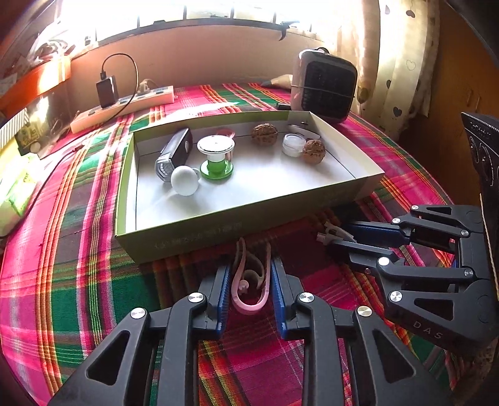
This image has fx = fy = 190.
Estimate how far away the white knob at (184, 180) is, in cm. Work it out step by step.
Actual span ≈ 2.6 cm
Edge pixels: (184, 196), (185, 165)
Span in pixels = √((185 - 184)² + (196 - 165)²) = 31 px
Depth = focal length · actual span / span in pixels = 190 · 2.6 / 31 = 15.9 cm
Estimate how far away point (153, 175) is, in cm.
17.7
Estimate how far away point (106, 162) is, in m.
0.193
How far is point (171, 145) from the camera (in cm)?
16.9
